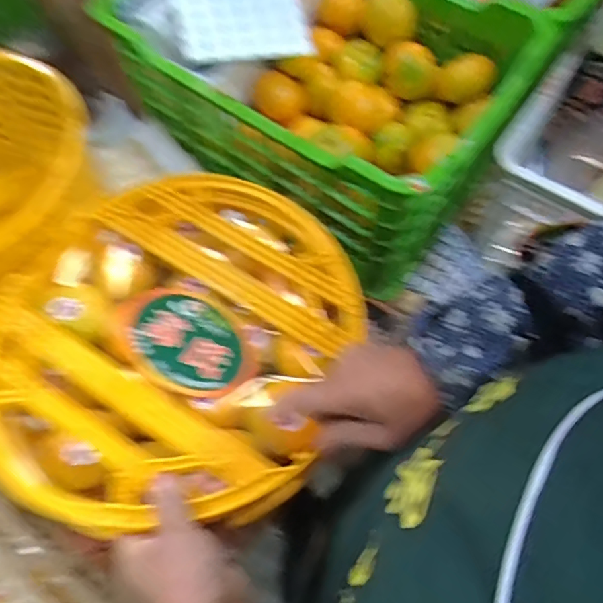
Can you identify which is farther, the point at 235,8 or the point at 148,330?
the point at 235,8

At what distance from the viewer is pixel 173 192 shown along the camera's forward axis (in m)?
0.498

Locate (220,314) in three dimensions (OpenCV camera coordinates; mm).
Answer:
(-77, 13, 472)

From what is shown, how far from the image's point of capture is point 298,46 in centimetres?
61.0

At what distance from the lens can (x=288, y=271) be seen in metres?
0.464

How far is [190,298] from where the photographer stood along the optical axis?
482mm

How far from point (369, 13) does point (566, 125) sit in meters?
0.354

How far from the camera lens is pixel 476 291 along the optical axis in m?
0.347

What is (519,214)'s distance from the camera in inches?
24.93

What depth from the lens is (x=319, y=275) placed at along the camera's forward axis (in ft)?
1.506

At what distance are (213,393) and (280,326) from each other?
8.5 cm

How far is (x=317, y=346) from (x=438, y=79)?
1.463 ft

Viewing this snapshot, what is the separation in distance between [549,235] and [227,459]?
49.8 cm

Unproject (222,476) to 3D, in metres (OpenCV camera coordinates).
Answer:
(-0.058, 0.128, 0.361)

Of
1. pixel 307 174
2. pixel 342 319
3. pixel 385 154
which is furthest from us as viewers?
pixel 385 154

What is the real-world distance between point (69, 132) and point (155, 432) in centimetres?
41.1

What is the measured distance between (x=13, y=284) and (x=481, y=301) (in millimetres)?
426

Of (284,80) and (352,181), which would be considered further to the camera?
(284,80)

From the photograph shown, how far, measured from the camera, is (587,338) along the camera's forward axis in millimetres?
315

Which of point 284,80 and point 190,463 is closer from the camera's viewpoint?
point 190,463

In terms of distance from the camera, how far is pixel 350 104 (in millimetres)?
669

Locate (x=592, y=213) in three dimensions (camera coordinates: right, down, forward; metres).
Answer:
(0.333, -0.100, 0.559)

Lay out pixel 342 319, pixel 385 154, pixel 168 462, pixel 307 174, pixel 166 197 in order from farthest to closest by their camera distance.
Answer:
pixel 385 154, pixel 307 174, pixel 166 197, pixel 342 319, pixel 168 462
